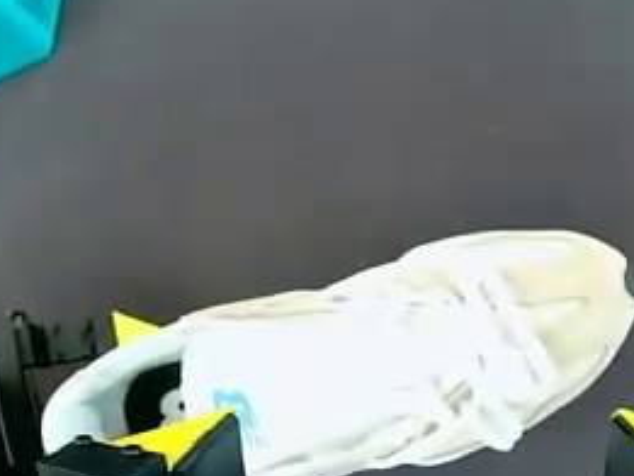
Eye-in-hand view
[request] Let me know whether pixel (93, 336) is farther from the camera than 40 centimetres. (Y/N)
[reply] N.
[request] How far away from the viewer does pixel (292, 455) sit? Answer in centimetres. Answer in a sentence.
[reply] From where the picture was taken, pixel (292, 455) is about 18.1 centimetres away.
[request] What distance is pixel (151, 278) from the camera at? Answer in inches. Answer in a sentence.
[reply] In camera coordinates, pixel (151, 278) has a depth of 12.5 inches.
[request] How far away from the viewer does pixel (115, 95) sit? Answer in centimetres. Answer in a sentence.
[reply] Seen from the camera, pixel (115, 95) lies at a depth of 34.5 centimetres.
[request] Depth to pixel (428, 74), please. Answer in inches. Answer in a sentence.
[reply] Pixel (428, 74) lies at roughly 11.9 inches from the camera.
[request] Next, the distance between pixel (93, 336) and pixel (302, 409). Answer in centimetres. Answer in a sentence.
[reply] The real-world distance between pixel (93, 336) and pixel (302, 409) is approximately 13.5 centimetres.
